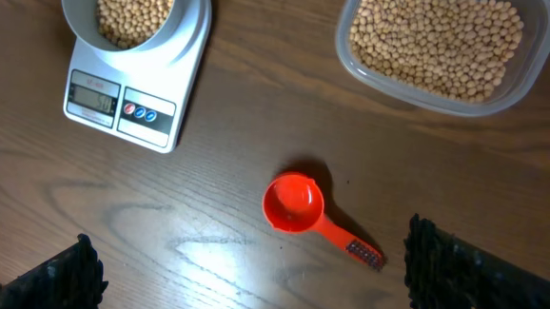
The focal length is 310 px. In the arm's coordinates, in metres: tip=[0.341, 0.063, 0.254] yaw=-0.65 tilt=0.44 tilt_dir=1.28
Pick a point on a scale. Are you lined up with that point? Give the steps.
Scale: pixel (127, 86)
Spot straight below the gripper: (279, 175)
Error right in the picture ≈ -0.176 m
Error up in the picture ≈ 0.098 m
Picture right, in the arm's axes = (cos(yaw), sin(yaw)) = (cos(-0.65), sin(-0.65)) = (0.796, -0.605)
Picture up, in the arm's axes = (-sin(yaw), cos(yaw)) = (0.605, 0.796)
Move = error right × picture right + error up × picture up = -0.176 × (0.796, -0.605) + 0.098 × (0.605, 0.796) = (-0.081, 0.184) m
New position = tip + move = (0.341, 0.063) + (-0.081, 0.184) = (0.260, 0.247) m
Length of the move = √((-0.081)² + 0.184²) = 0.201 m
Lined up (within 0.02 m)? 0.201 ≥ 0.02, so no
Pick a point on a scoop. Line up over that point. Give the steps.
Scoop: pixel (293, 200)
Spot straight below the gripper: (279, 175)
Error right in the picture ≈ 0.015 m
Error up in the picture ≈ -0.028 m
Picture right, in the arm's axes = (cos(yaw), sin(yaw)) = (cos(-0.65), sin(-0.65)) = (0.796, -0.605)
Picture up, in the arm's axes = (-sin(yaw), cos(yaw)) = (0.605, 0.796)
Move = error right × picture right + error up × picture up = 0.015 × (0.796, -0.605) + (-0.028) × (0.605, 0.796) = (-0.005, -0.031) m
New position = tip + move = (0.341, 0.063) + (-0.005, -0.031) = (0.336, 0.032) m
Length of the move = √((-0.005)² + (-0.031)²) = 0.031 m
Lined up before the move (within 0.02 m)? 0.031 ≥ 0.02, so no
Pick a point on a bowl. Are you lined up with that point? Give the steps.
Bowl: pixel (81, 13)
Spot straight below the gripper: (279, 175)
Error right in the picture ≈ -0.199 m
Error up in the picture ≈ 0.164 m
Picture right, in the arm's axes = (cos(yaw), sin(yaw)) = (cos(-0.65), sin(-0.65)) = (0.796, -0.605)
Picture up, in the arm's axes = (-sin(yaw), cos(yaw)) = (0.605, 0.796)
Move = error right × picture right + error up × picture up = -0.199 × (0.796, -0.605) + 0.164 × (0.605, 0.796) = (-0.059, 0.251) m
New position = tip + move = (0.341, 0.063) + (-0.059, 0.251) = (0.282, 0.314) m
Length of the move = √((-0.059)² + 0.251²) = 0.258 m
Lined up (within 0.02 m)? 0.258 ≥ 0.02, so no
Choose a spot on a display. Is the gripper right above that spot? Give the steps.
Display: pixel (88, 97)
Spot straight below the gripper: (279, 175)
Error right in the picture ≈ -0.231 m
Error up in the picture ≈ 0.088 m
Picture right, in the arm's axes = (cos(yaw), sin(yaw)) = (cos(-0.65), sin(-0.65)) = (0.796, -0.605)
Picture up, in the arm's axes = (-sin(yaw), cos(yaw)) = (0.605, 0.796)
Move = error right × picture right + error up × picture up = -0.231 × (0.796, -0.605) + 0.088 × (0.605, 0.796) = (-0.131, 0.210) m
New position = tip + move = (0.341, 0.063) + (-0.131, 0.210) = (0.210, 0.273) m
Length of the move = √((-0.131)² + 0.210²) = 0.248 m
Lined up (within 0.02 m)? 0.248 ≥ 0.02, so no
